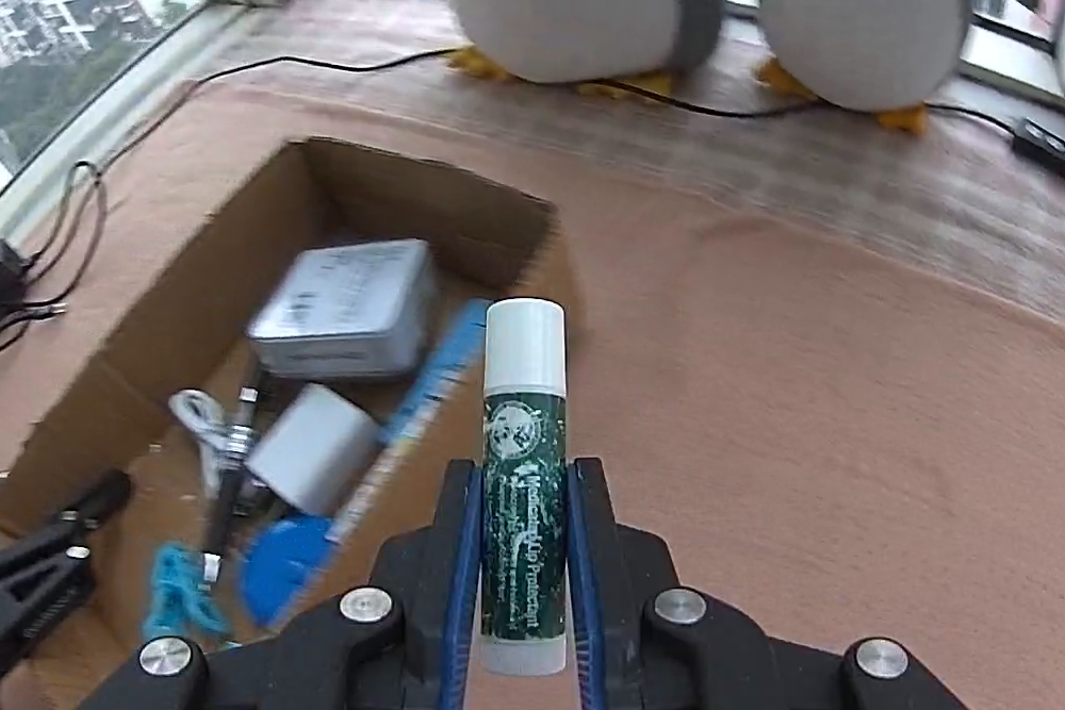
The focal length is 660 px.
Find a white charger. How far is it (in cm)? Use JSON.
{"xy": [320, 443], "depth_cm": 24.6}
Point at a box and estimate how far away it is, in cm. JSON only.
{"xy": [497, 241], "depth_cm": 27.5}
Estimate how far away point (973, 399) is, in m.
0.22
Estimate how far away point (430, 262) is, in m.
0.29
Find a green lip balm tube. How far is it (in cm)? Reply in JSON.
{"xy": [521, 640], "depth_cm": 10.2}
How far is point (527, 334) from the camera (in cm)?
12.4
